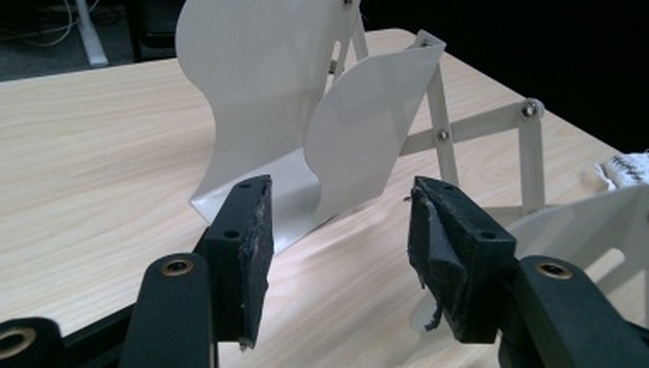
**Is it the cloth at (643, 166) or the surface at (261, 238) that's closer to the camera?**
It's the surface at (261, 238).

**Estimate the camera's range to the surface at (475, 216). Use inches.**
Around 3 inches.

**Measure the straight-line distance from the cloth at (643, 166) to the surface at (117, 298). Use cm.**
That's roughly 53 centimetres.

